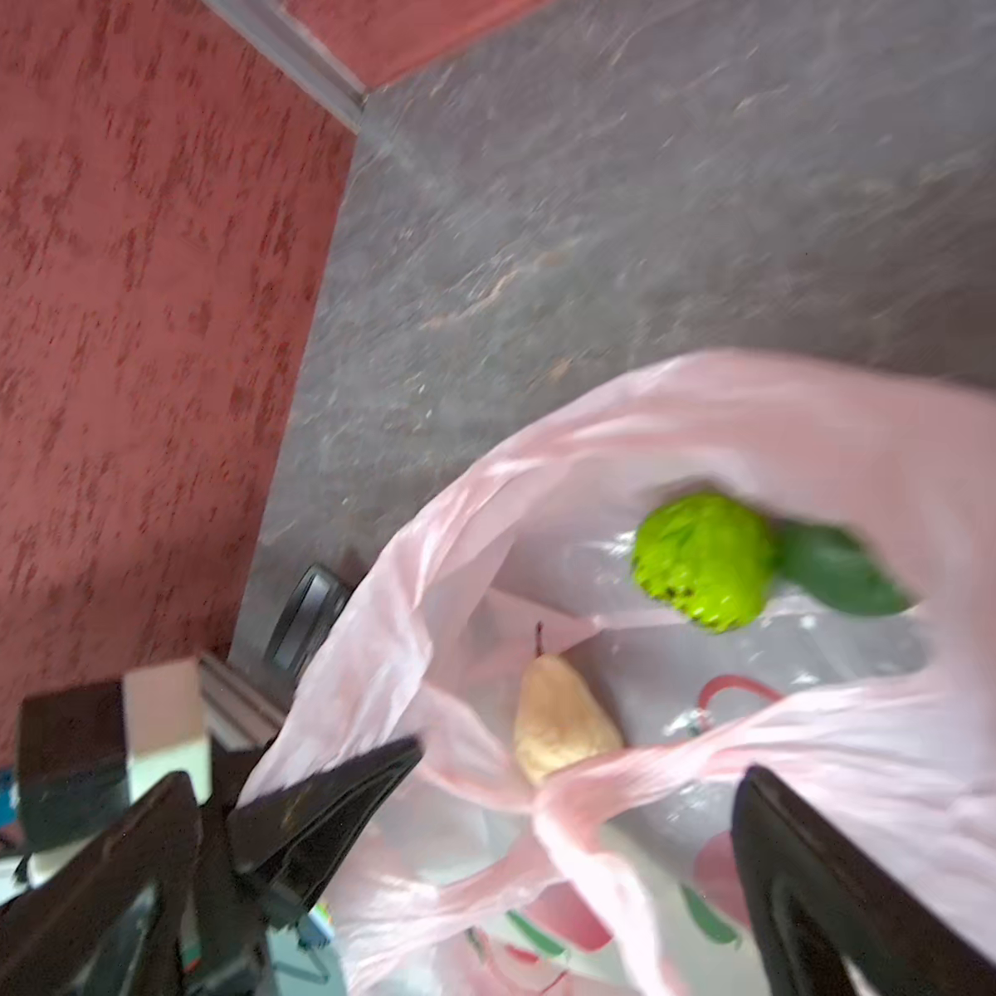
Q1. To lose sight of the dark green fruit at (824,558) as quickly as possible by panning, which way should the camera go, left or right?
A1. left

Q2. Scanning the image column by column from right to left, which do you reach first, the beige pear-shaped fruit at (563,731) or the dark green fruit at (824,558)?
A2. the dark green fruit

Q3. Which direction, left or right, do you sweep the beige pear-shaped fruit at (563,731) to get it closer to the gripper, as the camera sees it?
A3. left

